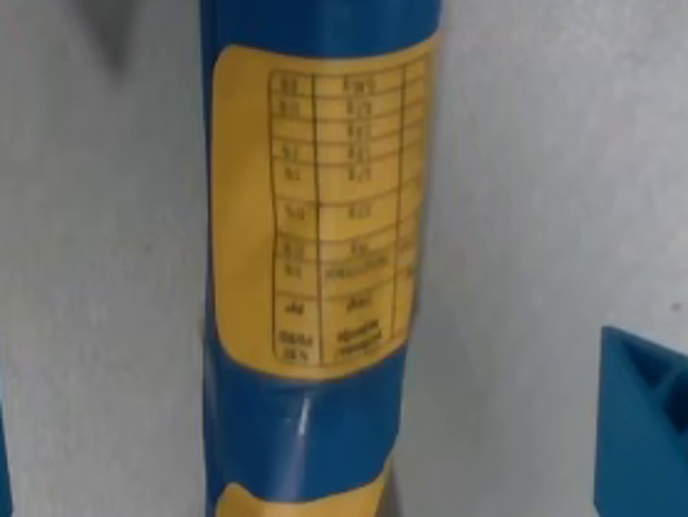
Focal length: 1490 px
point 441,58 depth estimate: 24 cm.
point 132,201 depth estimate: 25 cm.
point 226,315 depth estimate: 23 cm.
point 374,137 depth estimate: 21 cm.
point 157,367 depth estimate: 26 cm.
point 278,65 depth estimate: 21 cm.
